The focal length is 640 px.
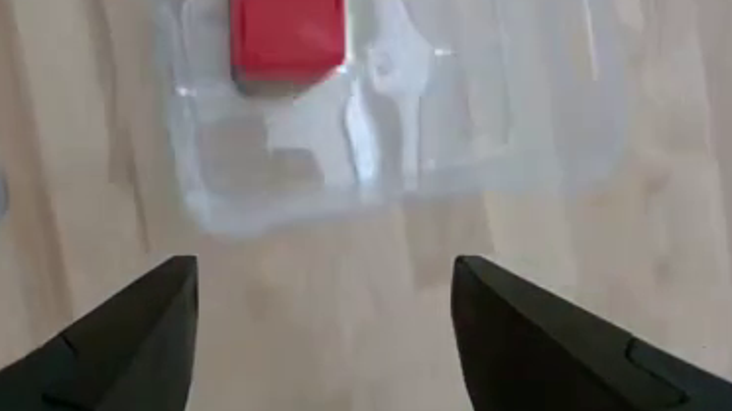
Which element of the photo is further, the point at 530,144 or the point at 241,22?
the point at 530,144

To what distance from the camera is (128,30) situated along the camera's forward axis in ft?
1.05

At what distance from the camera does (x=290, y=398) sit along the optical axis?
361 mm

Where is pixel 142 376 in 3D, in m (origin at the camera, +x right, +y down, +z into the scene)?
(-0.025, 0.019, 0.069)

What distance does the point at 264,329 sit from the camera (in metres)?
0.35

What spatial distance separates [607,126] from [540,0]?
0.267 feet

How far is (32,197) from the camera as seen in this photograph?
317mm

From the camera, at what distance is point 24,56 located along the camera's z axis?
308mm

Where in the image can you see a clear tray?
[390,48]

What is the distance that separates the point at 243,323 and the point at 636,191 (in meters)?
0.24

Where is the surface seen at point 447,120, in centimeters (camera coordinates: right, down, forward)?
(4.4, -4.8, 36.6)

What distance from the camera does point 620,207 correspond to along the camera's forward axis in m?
0.39

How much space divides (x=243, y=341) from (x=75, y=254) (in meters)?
0.10

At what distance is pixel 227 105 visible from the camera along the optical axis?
336mm

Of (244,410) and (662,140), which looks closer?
(244,410)

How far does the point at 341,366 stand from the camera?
0.37 meters

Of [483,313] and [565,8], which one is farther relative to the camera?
[565,8]

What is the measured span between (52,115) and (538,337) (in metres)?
0.30
